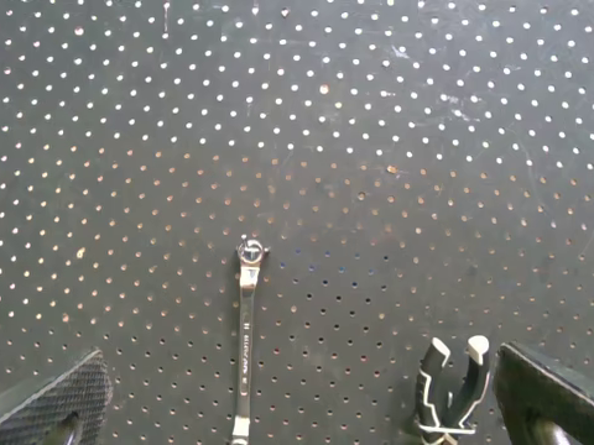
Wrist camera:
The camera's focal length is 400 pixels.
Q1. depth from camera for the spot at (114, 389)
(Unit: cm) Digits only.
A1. 36.2

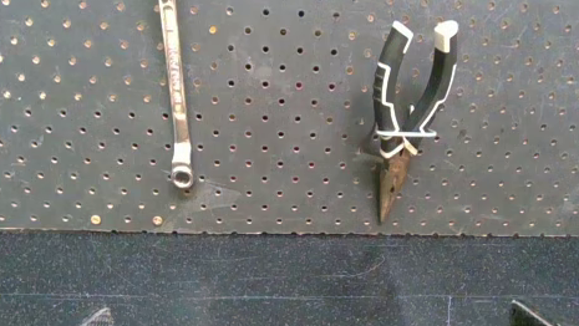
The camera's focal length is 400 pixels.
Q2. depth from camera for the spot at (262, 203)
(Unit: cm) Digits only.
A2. 34.7

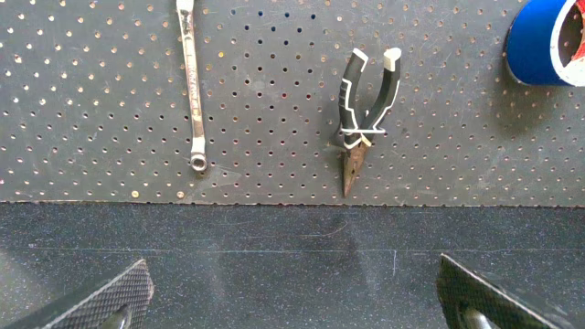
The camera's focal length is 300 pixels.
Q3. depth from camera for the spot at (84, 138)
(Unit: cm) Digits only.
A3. 31.6

